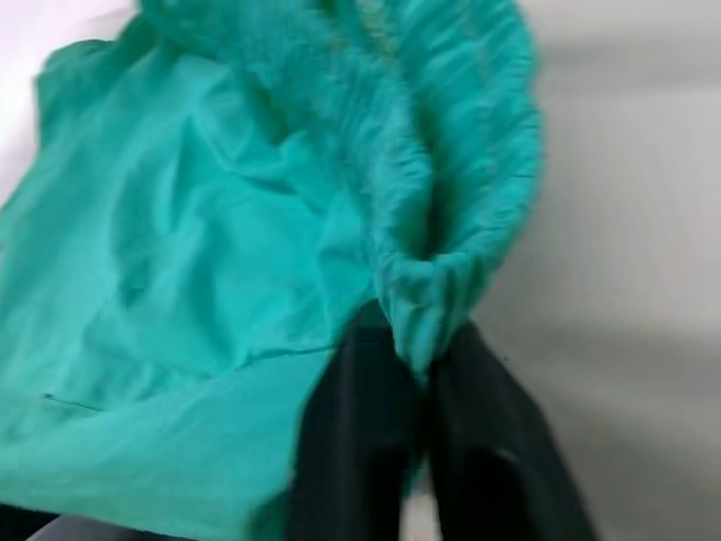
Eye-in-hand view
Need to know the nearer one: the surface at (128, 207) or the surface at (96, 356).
Should be the surface at (96, 356).

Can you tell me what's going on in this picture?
A dark two-fingered gripper is pinching the gathered, elastic-looking edge of a teal green piece of fabric, with a pale surface behind it.

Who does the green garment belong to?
The photo doesn't show who owns it, so I can't tell.

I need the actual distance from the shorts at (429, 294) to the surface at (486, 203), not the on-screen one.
The distance is about 2.1 centimetres.

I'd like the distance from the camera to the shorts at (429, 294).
I'd say 6.5 centimetres.

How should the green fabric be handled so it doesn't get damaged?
Grip it firmly by the thick gathered band and lift it slowly so the thinner cloth doesn't snag or stretch.

